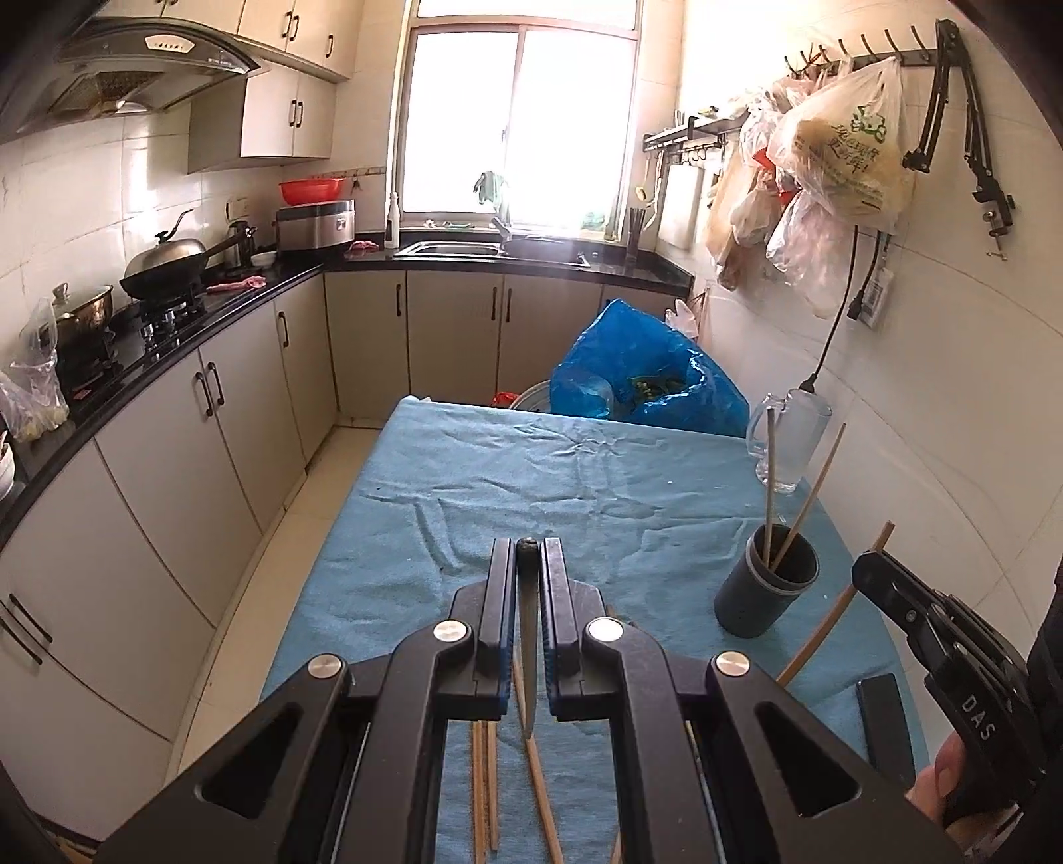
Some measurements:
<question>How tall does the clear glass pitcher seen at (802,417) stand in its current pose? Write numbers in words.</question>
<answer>One hundred forty-six millimetres</answer>
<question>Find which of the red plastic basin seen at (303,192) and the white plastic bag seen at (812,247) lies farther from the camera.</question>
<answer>The red plastic basin</answer>
